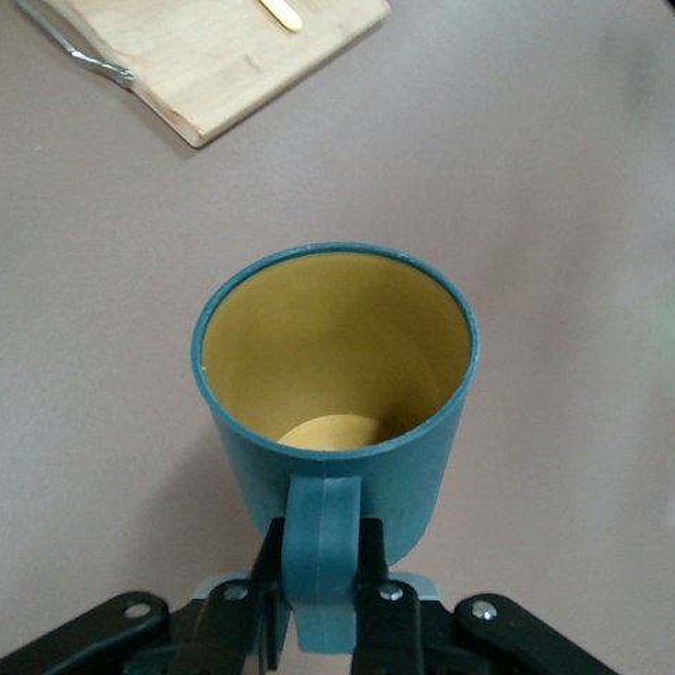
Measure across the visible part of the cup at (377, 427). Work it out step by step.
True size ≈ 7.0 cm
Edges: (238, 481), (466, 393)
Size in pixels = √((466 − 238)² + (481 − 393)²) = 244 px
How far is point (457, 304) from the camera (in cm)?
16.7
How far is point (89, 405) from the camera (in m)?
0.305
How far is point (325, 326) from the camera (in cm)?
19.3
